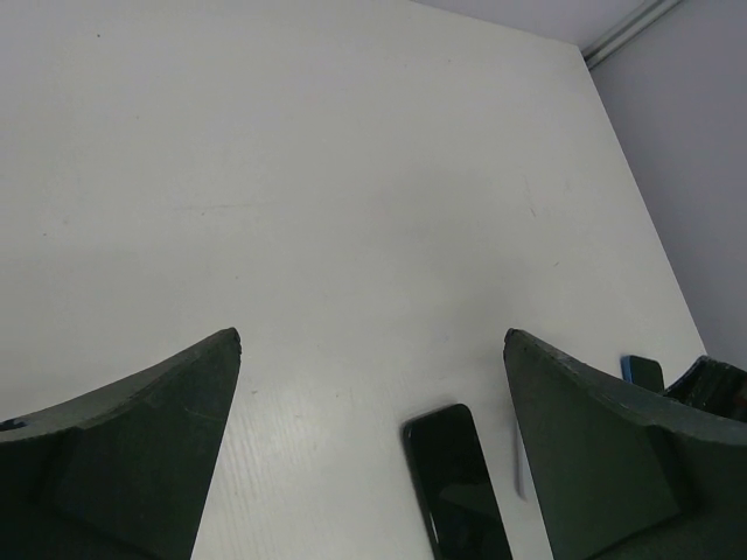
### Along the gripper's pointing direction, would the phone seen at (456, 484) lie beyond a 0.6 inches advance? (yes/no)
yes

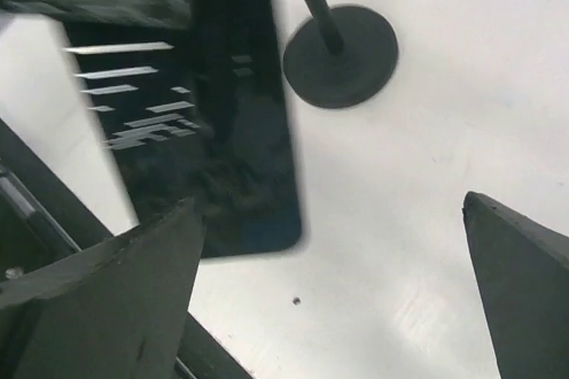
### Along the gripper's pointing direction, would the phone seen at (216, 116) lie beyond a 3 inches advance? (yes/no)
no

